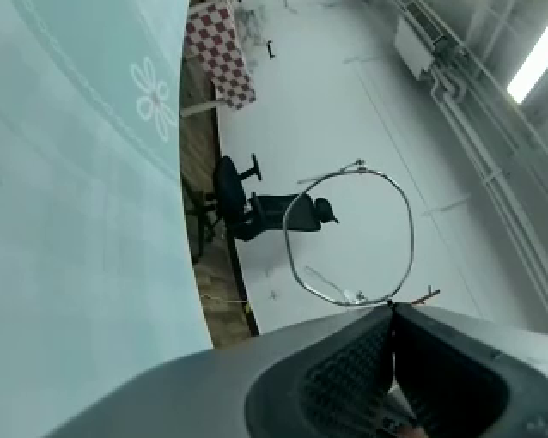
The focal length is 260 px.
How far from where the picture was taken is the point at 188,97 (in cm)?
258.8

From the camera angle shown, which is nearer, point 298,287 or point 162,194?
point 162,194

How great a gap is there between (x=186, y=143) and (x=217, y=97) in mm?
1147

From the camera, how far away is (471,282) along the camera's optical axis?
1.977 m

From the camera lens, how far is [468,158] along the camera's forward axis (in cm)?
229.5

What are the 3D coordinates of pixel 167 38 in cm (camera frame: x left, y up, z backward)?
(25.7, 36.3, -51.1)

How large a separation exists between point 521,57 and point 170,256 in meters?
3.094

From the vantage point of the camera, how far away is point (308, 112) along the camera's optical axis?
9.483ft

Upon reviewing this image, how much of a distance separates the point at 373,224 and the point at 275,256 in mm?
972

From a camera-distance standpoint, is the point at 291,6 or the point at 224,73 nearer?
the point at 224,73

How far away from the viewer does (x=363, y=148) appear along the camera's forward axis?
2616 millimetres

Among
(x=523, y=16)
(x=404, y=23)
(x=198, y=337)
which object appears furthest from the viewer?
(x=404, y=23)

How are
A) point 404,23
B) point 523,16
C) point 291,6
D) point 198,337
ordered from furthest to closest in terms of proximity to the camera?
point 291,6 → point 404,23 → point 523,16 → point 198,337

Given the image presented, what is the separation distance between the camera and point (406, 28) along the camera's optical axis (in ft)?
8.075

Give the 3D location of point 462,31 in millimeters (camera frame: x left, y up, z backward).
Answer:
(-2053, 2275, -2026)

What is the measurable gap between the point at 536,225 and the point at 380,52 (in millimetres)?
3101

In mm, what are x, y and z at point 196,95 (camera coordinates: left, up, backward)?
(911, 1295, -2821)

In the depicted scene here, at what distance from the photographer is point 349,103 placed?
111.11 inches

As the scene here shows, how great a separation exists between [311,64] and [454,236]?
280.6 centimetres

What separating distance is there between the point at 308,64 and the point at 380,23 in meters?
1.548

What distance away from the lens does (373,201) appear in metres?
2.429

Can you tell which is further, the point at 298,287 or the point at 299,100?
the point at 299,100

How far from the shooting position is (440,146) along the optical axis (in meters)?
2.417
